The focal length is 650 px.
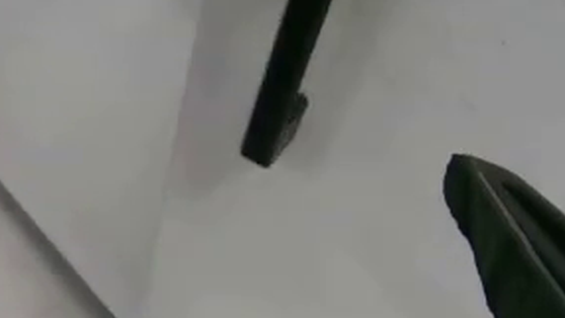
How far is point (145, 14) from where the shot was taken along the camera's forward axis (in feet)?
1.386

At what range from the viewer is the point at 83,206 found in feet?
2.049

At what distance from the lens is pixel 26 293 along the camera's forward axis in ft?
2.570

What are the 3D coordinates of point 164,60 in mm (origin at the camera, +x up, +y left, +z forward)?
(67, 80, 433)

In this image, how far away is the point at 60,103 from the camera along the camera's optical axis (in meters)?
0.555

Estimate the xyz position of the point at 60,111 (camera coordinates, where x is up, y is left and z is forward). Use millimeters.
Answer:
(43, 201, 561)

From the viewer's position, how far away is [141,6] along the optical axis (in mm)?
423

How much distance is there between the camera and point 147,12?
42.1cm

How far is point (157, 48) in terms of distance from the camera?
43.1cm

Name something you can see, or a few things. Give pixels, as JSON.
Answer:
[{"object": "long black door handle", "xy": [307, 10]}]

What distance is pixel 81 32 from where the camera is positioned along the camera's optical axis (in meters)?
0.482
